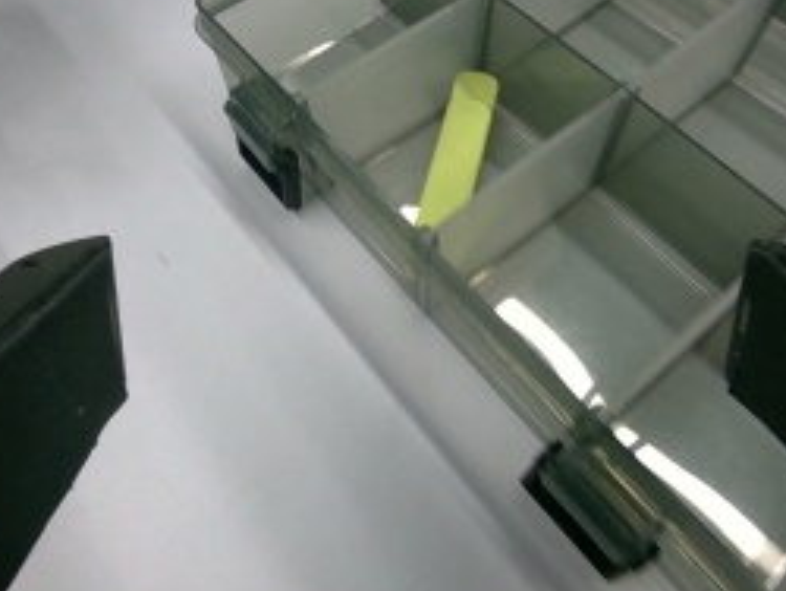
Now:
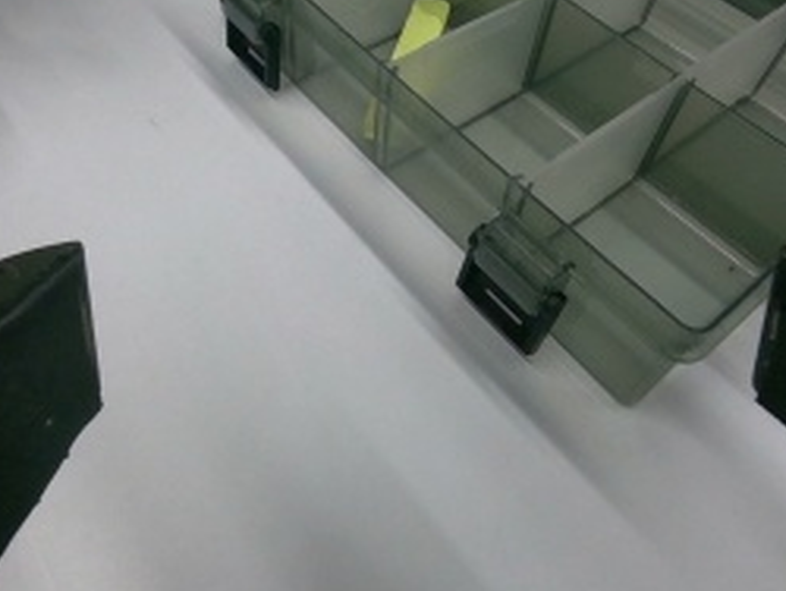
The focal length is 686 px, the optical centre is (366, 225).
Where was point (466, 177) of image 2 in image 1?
[527, 378]
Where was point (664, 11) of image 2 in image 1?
[765, 55]
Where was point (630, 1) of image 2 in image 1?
[720, 61]
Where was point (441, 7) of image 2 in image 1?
[488, 88]
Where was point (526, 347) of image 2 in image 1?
[606, 570]
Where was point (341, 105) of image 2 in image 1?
[373, 241]
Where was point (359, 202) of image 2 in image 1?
[402, 356]
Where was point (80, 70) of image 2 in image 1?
[81, 191]
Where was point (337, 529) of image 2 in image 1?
out of view
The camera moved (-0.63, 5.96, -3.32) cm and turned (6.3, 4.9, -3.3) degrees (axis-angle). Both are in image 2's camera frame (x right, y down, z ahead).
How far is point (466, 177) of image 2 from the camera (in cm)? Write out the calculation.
Same point in image 1: (527, 378)
Lens distortion: small
Corrected for the turn = (527, 378) rotated by (-6.3, -4.9, 3.3) degrees = (459, 464)
Shift in y = 464 - 177 = 287 px
Pixels from centre = 464 - 225 = 239 px
Depth = (focal length * move down - pixels from centre * move ahead) / shift = (686 * 5.96 - 239 * (-3.32)) / 287 = (4088.56 - (-793.48)) / 287 = 4882.04 / 287 = 17.0 cm
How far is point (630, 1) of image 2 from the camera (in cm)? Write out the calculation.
Same point in image 1: (720, 61)
Lens distortion: small
Corrected for the turn = (720, 61) rotated by (-6.3, -4.9, 3.3) degrees = (649, 161)
Shift in y = 161 - 1 = 160 px
Pixels from centre = 161 - 225 = -64 px
Depth = (focal length * move down - pixels from centre * move ahead) / shift = (686 * 5.96 - (-64) * (-3.32)) / 160 = (4088.56 - 212.48) / 160 = 3876.08 / 160 = 24.2 cm
